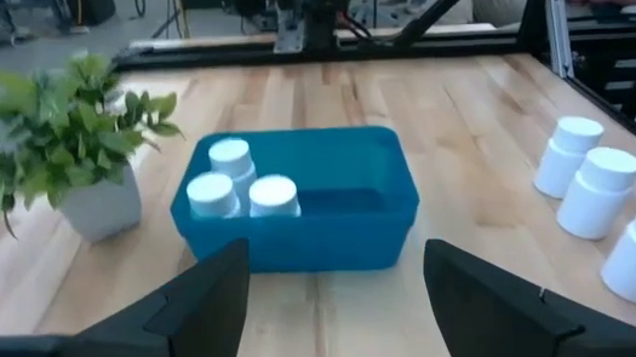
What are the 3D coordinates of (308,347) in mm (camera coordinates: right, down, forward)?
(-7, 129, 295)

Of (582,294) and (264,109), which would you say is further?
(264,109)

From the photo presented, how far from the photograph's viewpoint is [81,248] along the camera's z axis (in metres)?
0.380

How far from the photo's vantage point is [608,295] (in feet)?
1.074

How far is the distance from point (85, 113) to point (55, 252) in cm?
17.9

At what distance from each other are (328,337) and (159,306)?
0.858ft

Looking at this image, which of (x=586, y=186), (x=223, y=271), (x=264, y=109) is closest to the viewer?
(x=223, y=271)

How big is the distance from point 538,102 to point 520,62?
164 millimetres

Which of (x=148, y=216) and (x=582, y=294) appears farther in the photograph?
(x=148, y=216)

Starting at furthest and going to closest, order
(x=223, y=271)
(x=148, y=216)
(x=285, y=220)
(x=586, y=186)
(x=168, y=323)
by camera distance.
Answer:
(x=148, y=216) > (x=586, y=186) > (x=285, y=220) > (x=223, y=271) > (x=168, y=323)

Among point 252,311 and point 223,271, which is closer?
point 223,271

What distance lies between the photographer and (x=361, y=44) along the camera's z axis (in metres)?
0.759

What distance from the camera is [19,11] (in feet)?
11.052

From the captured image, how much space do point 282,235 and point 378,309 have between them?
10.4 centimetres

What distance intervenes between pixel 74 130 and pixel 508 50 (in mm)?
739

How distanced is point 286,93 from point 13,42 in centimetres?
393.1

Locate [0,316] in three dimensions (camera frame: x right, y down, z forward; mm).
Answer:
(-269, 117, 315)

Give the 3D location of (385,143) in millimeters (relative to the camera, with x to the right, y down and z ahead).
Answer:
(66, -34, 388)

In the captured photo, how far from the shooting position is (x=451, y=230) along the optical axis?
402mm

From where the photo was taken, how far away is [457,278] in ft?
0.286

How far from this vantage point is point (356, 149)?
0.393m

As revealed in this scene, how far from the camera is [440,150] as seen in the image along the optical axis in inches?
20.44

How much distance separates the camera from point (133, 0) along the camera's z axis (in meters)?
3.613
